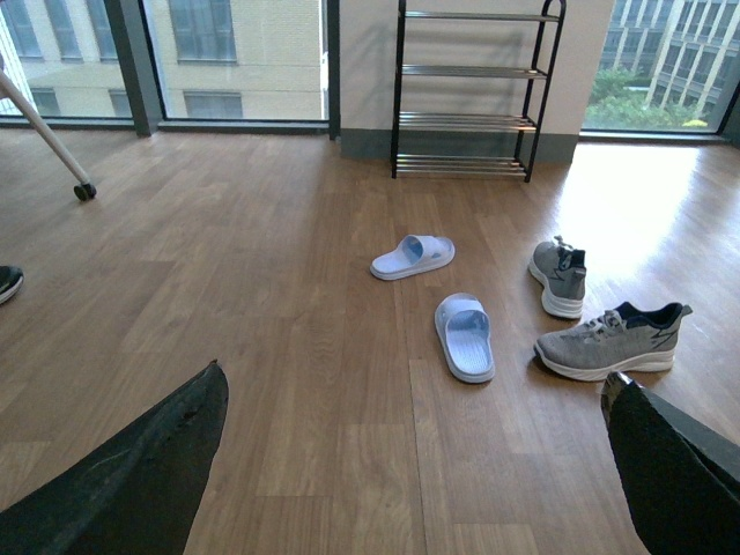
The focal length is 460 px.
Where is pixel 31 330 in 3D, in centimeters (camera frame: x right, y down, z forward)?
(-67.4, 9.2, 91.3)

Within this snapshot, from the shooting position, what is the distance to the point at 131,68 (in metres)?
1.936

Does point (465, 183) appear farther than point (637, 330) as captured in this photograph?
Yes

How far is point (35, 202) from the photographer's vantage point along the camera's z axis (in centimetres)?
146.9

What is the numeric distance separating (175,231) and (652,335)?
117.8 cm

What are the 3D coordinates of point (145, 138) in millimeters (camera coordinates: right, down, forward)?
(-1042, -679, 2130)

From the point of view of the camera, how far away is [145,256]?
117.5 centimetres

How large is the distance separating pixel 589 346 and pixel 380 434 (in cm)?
41.1

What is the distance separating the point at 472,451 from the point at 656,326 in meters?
0.418

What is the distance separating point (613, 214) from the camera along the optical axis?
4.729 feet

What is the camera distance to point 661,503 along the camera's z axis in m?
0.080

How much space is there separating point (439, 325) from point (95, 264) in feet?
2.824

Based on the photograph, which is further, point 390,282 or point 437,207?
point 437,207

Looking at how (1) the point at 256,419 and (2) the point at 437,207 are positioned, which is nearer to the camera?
(1) the point at 256,419

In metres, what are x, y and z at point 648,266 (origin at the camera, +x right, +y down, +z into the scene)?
(0.712, -0.045, 1.170)

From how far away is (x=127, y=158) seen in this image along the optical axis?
1.856m

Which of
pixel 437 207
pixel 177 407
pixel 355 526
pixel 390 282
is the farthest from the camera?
pixel 437 207

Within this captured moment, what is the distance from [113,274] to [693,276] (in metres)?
1.410

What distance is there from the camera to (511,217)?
1.397 metres

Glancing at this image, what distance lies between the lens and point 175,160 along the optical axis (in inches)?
72.52

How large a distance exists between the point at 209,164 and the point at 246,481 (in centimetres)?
143.5

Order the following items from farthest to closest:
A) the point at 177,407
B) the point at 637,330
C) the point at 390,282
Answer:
the point at 390,282 → the point at 637,330 → the point at 177,407

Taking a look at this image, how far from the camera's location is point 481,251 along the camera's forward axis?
121.5 centimetres
